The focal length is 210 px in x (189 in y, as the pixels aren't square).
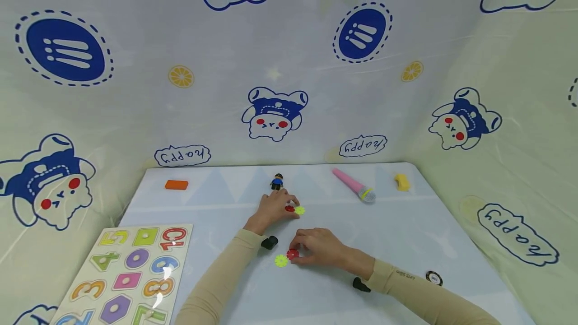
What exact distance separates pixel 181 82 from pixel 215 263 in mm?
488

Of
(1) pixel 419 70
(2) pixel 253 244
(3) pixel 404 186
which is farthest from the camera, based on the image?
(3) pixel 404 186

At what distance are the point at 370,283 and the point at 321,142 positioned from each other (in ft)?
1.55

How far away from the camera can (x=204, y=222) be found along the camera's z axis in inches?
23.35

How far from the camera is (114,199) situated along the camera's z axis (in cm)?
60.7

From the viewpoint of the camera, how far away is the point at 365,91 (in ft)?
2.06

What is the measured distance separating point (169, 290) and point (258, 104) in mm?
550

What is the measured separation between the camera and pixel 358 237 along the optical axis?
23.61 inches

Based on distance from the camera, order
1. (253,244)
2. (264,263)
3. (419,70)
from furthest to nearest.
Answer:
(419,70) > (264,263) > (253,244)

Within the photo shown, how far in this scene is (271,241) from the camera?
542 millimetres

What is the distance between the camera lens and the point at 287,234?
0.58 m

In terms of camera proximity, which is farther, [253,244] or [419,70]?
[419,70]

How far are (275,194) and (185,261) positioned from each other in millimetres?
288

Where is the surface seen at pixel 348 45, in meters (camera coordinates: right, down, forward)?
(0.145, -0.323, 0.531)

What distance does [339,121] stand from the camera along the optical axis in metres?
0.69

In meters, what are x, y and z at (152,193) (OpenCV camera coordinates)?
(-0.419, 0.106, 0.644)

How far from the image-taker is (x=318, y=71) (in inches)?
22.54

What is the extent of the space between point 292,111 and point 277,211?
1.099ft

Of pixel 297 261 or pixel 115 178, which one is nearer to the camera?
pixel 297 261

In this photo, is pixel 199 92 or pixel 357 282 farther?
pixel 199 92

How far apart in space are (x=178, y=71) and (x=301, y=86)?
320 mm

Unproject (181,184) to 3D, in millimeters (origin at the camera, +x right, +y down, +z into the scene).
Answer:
(-345, 79, 671)

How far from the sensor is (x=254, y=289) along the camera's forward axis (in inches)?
19.48
